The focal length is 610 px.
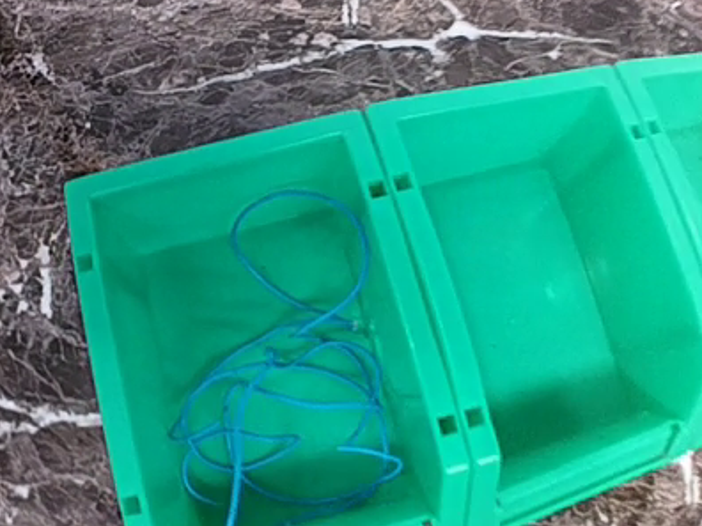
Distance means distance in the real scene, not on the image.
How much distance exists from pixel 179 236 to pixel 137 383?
0.277ft

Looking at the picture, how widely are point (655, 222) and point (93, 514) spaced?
0.287 metres

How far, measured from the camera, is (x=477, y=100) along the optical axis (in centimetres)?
23.9

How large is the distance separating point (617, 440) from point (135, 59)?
1.047ft

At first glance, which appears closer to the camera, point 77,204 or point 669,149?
point 77,204

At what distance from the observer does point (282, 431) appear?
27.2 centimetres

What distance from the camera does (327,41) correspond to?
13.09 inches

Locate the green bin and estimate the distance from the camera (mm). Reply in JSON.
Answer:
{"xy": [444, 399], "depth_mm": 205}

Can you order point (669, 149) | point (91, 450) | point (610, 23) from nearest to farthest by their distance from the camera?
1. point (669, 149)
2. point (91, 450)
3. point (610, 23)

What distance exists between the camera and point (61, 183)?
29.7cm

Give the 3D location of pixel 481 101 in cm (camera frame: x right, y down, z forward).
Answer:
(5.4, -6.5, 23.9)

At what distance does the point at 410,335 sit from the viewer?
0.210 meters

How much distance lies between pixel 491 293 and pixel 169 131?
0.187m

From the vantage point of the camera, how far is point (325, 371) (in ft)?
0.917

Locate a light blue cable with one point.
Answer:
(284, 408)

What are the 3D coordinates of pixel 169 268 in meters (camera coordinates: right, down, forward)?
(-0.088, 0.003, 0.286)

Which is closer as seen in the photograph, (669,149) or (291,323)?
(669,149)

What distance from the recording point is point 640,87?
0.249 metres

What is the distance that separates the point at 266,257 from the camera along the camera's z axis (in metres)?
0.293
